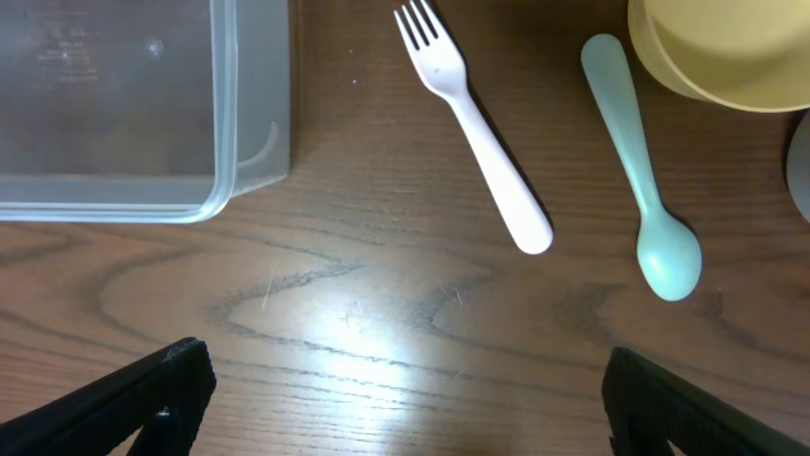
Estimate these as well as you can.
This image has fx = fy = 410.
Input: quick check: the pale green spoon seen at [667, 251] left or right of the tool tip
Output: right
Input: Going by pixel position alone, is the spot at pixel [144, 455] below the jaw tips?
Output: yes
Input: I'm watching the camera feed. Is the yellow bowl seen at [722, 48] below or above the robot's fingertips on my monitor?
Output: above
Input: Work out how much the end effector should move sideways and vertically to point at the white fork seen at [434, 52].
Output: right by 0.7 inches, up by 2.5 inches
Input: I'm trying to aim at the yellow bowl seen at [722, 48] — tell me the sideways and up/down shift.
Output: right by 6.8 inches, up by 2.6 inches
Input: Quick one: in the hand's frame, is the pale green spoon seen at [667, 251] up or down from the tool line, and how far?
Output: down by 1.5 inches
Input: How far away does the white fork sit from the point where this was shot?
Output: about 9.2 inches
